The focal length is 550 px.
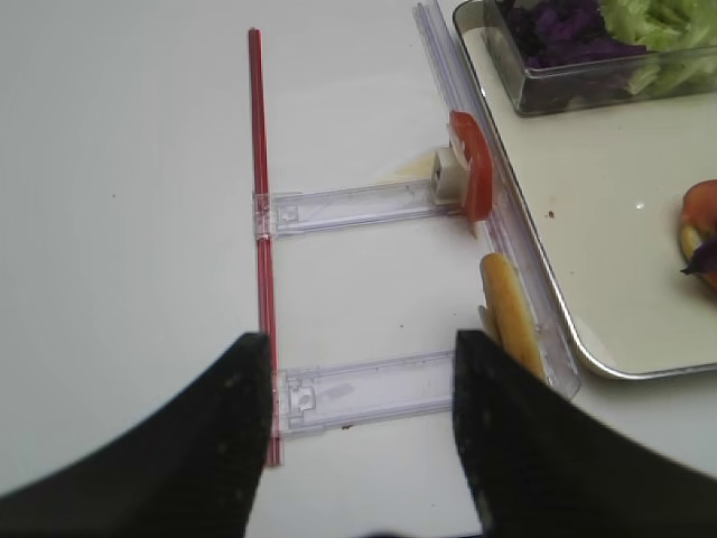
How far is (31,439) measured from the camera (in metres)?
0.326

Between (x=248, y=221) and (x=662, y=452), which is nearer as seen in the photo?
(x=662, y=452)

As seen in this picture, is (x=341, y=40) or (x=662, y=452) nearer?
(x=662, y=452)

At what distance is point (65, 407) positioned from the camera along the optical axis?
1.105 ft

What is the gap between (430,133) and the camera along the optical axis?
1.479 feet

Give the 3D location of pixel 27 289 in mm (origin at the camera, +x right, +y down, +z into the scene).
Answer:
(-230, 32, 383)

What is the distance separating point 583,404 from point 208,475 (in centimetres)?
29.9

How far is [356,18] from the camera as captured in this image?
0.538 meters

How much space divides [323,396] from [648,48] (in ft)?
1.229

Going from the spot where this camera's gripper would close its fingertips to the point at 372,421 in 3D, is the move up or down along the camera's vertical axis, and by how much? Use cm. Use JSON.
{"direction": "down", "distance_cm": 7.8}

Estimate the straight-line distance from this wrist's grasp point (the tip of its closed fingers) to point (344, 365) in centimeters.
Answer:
22.9

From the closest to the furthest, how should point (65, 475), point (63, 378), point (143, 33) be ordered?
point (65, 475) → point (63, 378) → point (143, 33)

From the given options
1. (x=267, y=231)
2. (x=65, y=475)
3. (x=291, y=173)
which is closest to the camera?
(x=65, y=475)

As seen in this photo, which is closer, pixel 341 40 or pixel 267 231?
pixel 267 231

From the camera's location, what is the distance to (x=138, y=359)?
35.2 cm

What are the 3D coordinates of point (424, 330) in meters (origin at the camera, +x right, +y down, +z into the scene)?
(0.042, 0.056, 0.356)

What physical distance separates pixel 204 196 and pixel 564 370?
0.925 ft

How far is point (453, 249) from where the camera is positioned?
1.278 feet

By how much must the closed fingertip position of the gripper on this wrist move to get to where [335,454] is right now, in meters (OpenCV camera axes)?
(-0.015, 0.093, 0.195)

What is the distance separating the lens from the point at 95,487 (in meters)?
0.062

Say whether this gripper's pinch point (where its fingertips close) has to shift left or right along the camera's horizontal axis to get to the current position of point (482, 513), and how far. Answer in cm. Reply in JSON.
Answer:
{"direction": "right", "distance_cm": 2.1}

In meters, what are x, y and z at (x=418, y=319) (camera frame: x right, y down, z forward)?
(0.038, 0.050, 0.360)

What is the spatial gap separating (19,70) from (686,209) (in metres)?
0.572

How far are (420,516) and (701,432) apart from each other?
16.7cm

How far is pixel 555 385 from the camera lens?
12.86 inches

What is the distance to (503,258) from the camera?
0.966ft

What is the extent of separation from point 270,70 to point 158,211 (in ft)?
0.568
